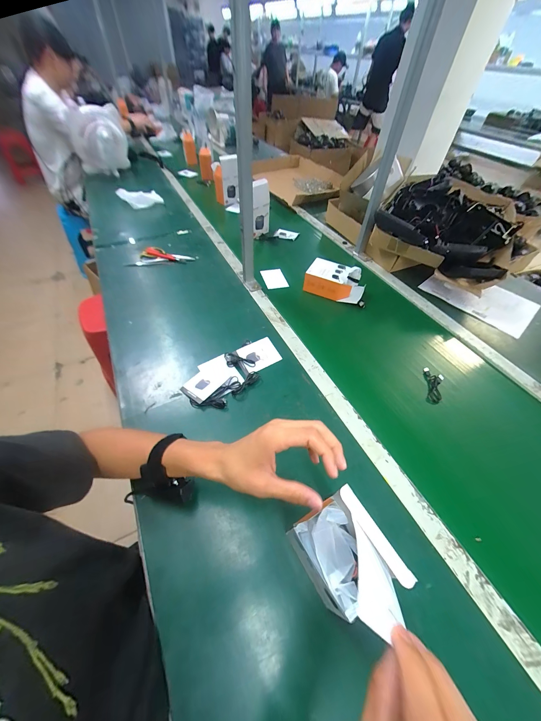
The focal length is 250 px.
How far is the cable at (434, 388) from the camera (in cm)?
58.7
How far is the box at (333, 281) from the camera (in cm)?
76.5
